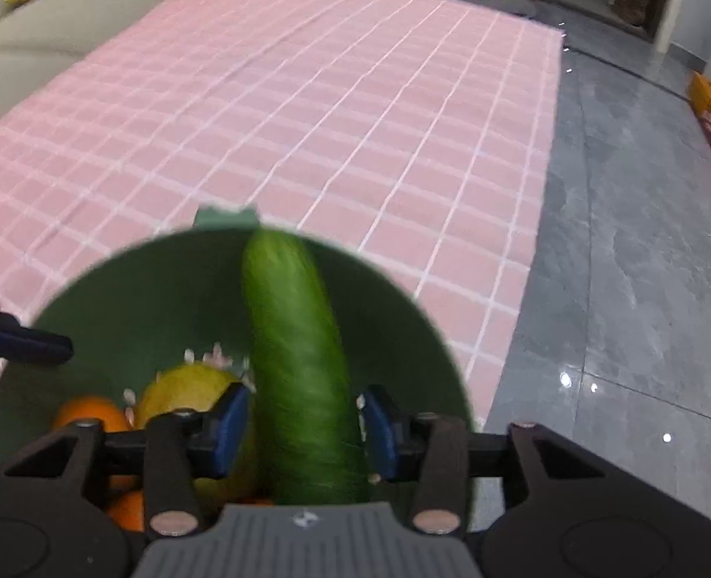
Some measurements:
[request] I want to know how far the spot at pixel (216, 11) is from the camera.
[reply] 58.4 cm
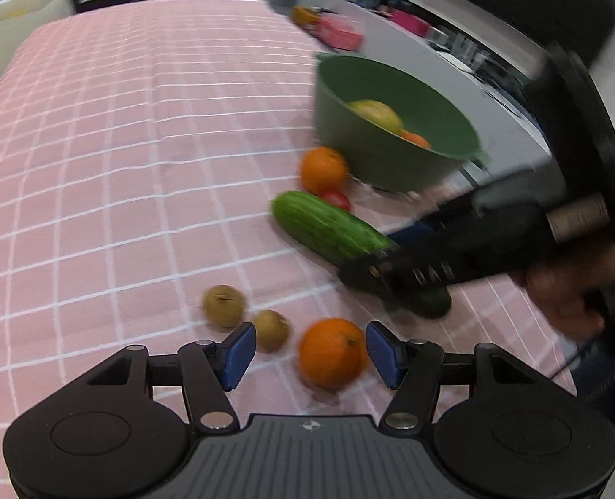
[request] I want to know how far the spot at pixel (239, 207) is from the camera.
[reply] 25.8 cm
